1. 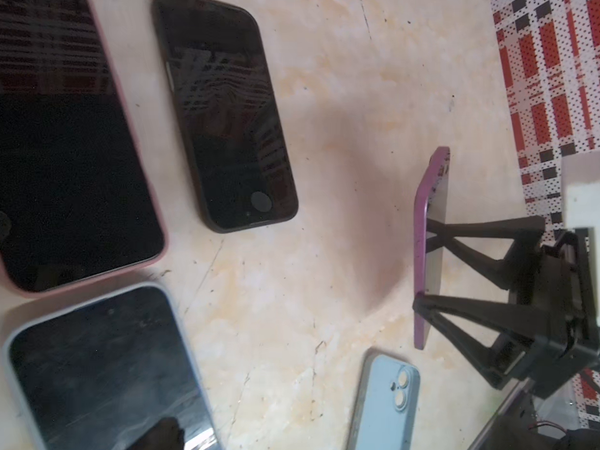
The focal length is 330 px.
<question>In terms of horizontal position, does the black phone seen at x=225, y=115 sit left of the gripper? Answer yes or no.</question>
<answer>yes</answer>
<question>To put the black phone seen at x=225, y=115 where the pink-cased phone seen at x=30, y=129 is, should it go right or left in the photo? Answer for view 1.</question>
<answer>left</answer>
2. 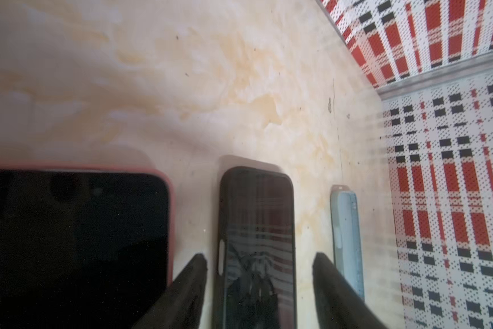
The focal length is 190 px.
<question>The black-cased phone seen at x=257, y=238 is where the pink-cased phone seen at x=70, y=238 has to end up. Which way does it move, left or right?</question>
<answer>right</answer>
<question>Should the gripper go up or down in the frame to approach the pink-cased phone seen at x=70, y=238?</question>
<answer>up</answer>
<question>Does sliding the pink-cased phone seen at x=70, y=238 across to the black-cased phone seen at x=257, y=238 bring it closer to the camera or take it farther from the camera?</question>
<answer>farther</answer>
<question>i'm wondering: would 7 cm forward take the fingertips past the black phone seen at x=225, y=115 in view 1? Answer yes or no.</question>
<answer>no</answer>
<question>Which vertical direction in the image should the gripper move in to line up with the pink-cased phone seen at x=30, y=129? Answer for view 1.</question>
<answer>up</answer>
